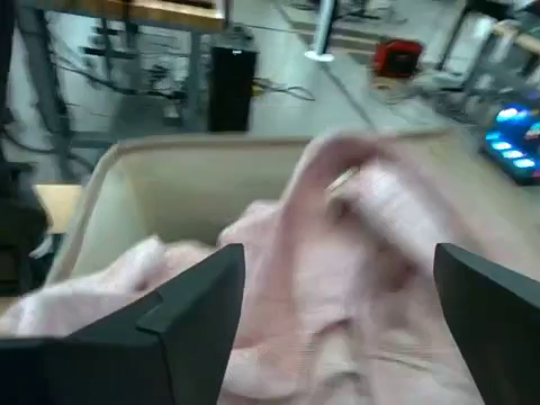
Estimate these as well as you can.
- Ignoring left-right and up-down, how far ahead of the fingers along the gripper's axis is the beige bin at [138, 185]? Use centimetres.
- 19.1 centimetres
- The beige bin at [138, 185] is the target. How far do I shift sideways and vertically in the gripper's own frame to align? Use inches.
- left by 5.9 inches, down by 1.5 inches
